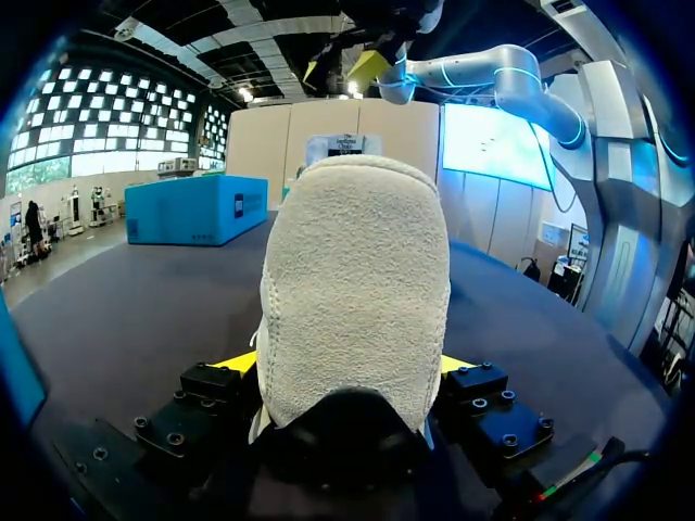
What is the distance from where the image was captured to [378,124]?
6.440ft

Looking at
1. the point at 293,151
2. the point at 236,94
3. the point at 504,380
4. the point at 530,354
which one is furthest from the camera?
the point at 236,94

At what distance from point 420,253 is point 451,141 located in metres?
2.162

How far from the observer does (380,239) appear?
79 millimetres

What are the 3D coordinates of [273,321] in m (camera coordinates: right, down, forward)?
(-0.027, 0.021, 0.080)

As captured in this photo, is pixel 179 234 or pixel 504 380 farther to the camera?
pixel 179 234

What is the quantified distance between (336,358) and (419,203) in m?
0.064

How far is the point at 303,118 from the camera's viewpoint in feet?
6.889

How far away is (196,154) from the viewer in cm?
444.7

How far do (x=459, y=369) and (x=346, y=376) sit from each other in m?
0.051

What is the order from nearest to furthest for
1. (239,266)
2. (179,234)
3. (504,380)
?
(504,380), (239,266), (179,234)

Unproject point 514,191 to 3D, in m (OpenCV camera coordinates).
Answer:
(1.896, -0.837, 1.968)

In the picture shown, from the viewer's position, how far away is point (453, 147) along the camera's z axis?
66.46 inches

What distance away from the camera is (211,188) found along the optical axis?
36.4 cm

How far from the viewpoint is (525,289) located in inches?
12.46

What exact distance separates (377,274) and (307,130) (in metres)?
2.557

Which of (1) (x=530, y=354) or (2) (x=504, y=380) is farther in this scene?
(1) (x=530, y=354)

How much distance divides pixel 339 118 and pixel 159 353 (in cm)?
248.6

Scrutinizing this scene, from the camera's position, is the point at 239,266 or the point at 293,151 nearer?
the point at 239,266

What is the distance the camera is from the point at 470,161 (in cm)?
162.8

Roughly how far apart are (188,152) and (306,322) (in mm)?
6441

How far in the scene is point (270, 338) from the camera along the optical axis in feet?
0.261

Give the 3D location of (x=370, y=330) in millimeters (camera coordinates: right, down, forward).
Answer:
(9, 22, 77)
